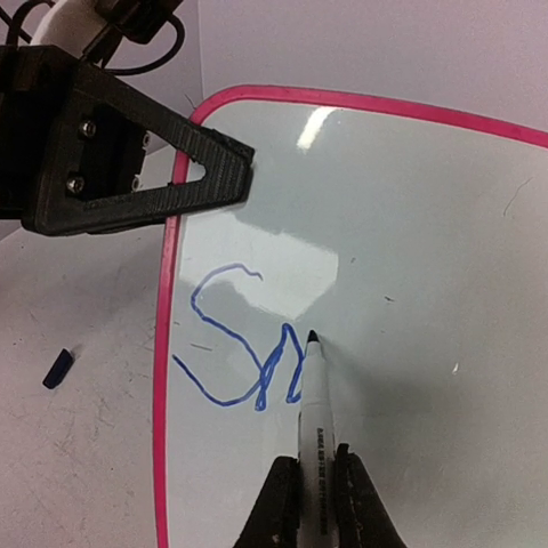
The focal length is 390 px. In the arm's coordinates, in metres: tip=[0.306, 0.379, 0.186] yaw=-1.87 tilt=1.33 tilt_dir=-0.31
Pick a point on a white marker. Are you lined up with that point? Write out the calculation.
White marker: at (316, 450)
Going straight down, the gripper lands at: (323, 471)
Offset right in the image ≈ -0.001 m
Offset up in the image ≈ 0.005 m
Image right, in the arm's axes = (cos(yaw), sin(yaw)) = (cos(-1.87), sin(-1.87)) = (-0.295, -0.956)
Image up, in the arm's axes = (-sin(yaw), cos(yaw)) = (0.956, -0.295)
Move = offset right · image right + offset up · image up = -0.001 · (-0.295, -0.956) + 0.005 · (0.956, -0.295) = (0.005, -0.001) m
New position = tip + move = (0.306, 0.379) + (0.005, -0.001) = (0.311, 0.378) m
Length of the move = √(0.005² + (-0.001)²) = 0.005 m
Lined up (within 0.02 m)? 0.005 < 0.02, so yes
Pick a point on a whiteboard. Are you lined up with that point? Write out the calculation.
Whiteboard: at (489, 279)
Going straight down, the gripper lands at: (323, 471)
Offset right in the image ≈ 0.060 m
Offset up in the image ≈ 0.060 m
Image right, in the arm's axes = (cos(yaw), sin(yaw)) = (cos(-1.87), sin(-1.87)) = (-0.295, -0.956)
Image up, in the arm's axes = (-sin(yaw), cos(yaw)) = (0.956, -0.295)
Move = offset right · image right + offset up · image up = 0.060 · (-0.295, -0.956) + 0.060 · (0.956, -0.295) = (0.040, -0.075) m
New position = tip + move = (0.306, 0.379) + (0.040, -0.075) = (0.346, 0.304) m
Length of the move = √(0.040² + (-0.075)²) = 0.085 m
Lined up (within 0.02 m)? 0.085 ≥ 0.02, so no
